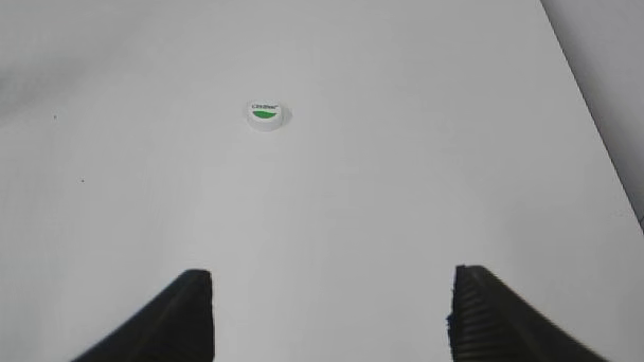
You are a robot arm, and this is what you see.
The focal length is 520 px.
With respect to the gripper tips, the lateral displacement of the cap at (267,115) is 56 millimeters left.
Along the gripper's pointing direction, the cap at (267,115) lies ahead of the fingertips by 357 millimeters.
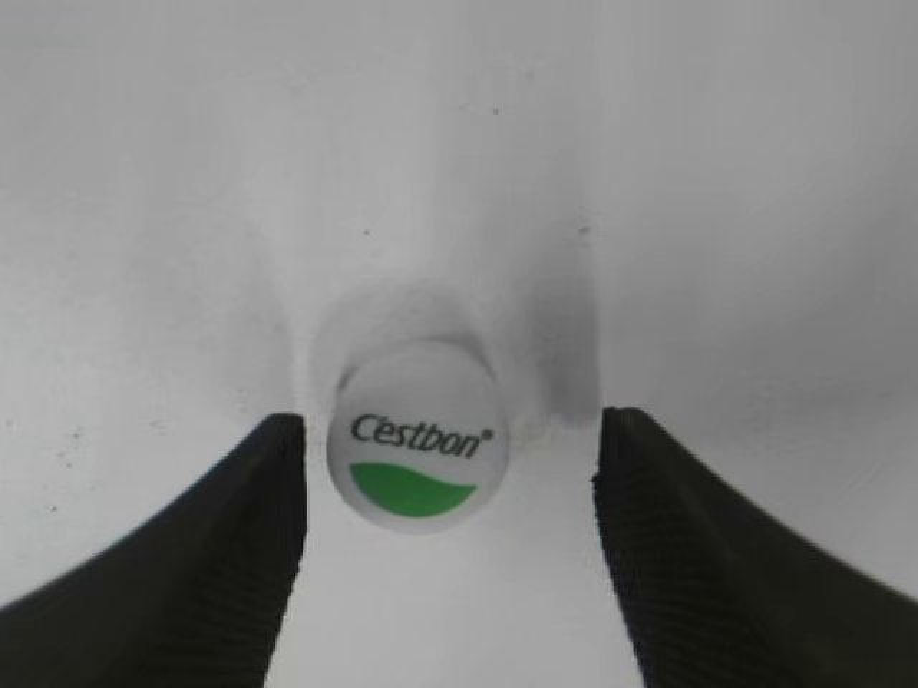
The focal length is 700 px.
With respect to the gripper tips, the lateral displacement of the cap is 7 millimeters left.
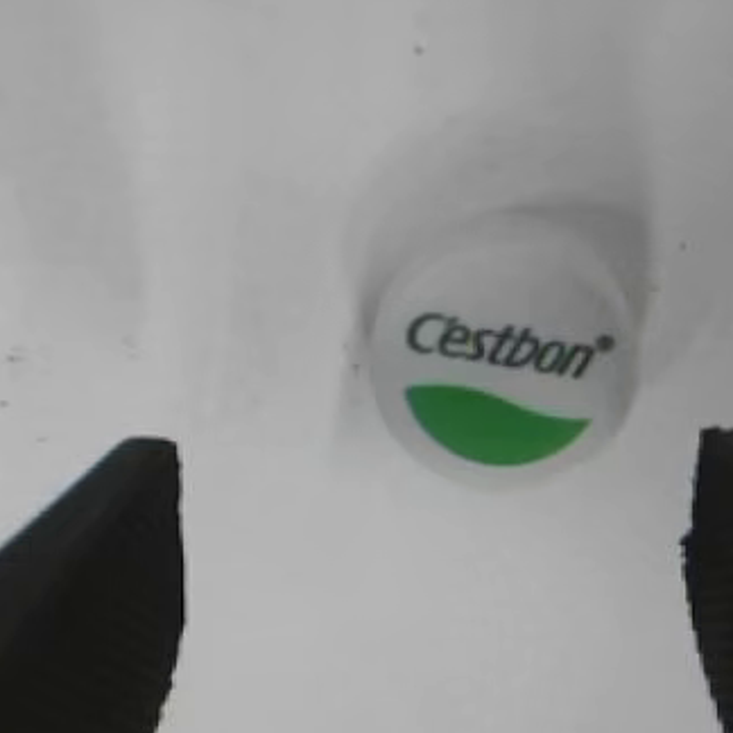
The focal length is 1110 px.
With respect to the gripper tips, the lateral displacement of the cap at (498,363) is 6 millimeters right.
